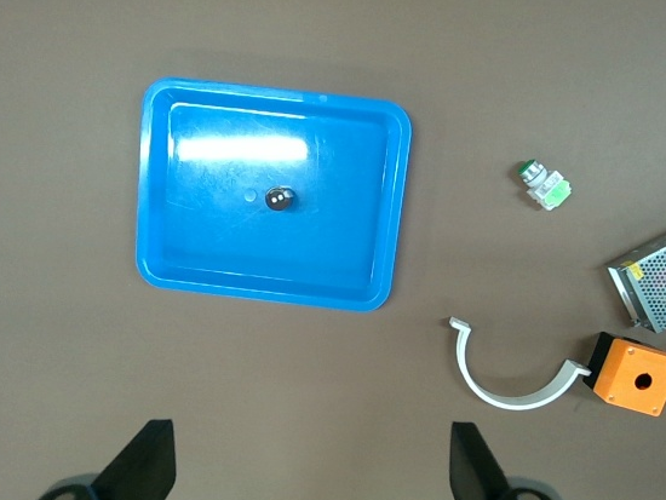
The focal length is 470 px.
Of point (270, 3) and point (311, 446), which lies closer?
point (270, 3)

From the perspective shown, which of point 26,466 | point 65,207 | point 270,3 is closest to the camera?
point 270,3

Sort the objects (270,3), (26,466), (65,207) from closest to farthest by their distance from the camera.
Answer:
(270,3) → (65,207) → (26,466)

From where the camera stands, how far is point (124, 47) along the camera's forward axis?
23.82 inches

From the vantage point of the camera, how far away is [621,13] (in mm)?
570

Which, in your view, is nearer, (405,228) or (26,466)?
(405,228)

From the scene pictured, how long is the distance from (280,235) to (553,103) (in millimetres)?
385

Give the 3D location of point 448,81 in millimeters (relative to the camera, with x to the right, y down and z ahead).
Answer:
(144, -209, 591)

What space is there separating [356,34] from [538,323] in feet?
1.455

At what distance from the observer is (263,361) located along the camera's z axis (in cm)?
64.9

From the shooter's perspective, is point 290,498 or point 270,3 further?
point 290,498

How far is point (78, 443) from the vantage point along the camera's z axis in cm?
68.0

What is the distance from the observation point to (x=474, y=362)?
2.084ft

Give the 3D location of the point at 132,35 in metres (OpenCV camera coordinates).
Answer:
(-0.251, -0.269, 0.602)

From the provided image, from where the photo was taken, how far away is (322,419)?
2.154ft

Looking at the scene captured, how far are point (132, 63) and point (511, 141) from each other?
0.490m

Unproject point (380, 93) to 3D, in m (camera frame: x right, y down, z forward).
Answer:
(0.060, -0.196, 0.597)

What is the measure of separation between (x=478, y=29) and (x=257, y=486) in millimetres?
689

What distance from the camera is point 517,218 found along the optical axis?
60.8 cm

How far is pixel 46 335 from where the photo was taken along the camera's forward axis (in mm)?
660

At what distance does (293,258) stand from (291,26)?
0.954ft

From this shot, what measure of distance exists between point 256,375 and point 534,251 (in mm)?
414

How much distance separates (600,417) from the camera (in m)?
0.636
